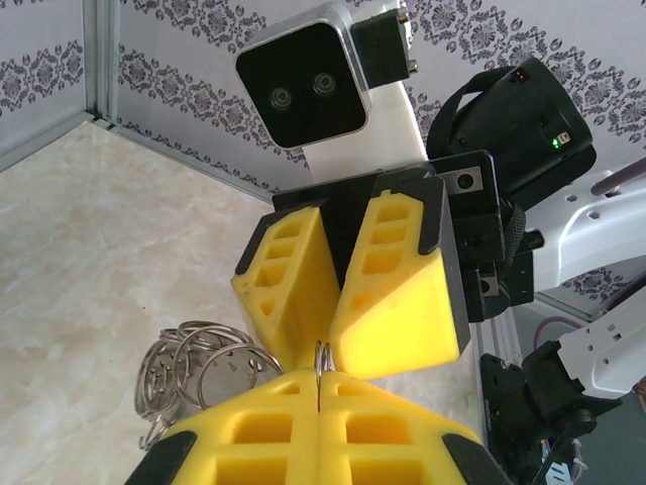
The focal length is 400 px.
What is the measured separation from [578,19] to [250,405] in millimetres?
631

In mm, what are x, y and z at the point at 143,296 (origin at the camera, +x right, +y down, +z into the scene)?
(-203, 60, 466)

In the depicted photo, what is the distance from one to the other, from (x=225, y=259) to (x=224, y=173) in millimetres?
247

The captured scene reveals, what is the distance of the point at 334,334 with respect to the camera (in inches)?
3.87

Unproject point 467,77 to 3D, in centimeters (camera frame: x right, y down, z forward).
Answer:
(21.8, -24.2, 56.6)

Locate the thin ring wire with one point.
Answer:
(321, 361)

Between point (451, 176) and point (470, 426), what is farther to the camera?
point (470, 426)

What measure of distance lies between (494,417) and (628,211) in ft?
1.20

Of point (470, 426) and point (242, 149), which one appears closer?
point (470, 426)

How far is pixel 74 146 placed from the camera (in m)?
0.60

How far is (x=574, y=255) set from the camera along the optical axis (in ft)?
0.86

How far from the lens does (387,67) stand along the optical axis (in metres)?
0.14

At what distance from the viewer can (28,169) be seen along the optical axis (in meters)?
0.54

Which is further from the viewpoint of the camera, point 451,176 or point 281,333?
point 451,176

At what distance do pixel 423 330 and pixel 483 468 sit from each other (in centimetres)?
5.2

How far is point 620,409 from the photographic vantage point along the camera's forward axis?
2.037ft

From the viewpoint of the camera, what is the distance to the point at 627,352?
1.242ft

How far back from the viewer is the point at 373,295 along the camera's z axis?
0.10 m
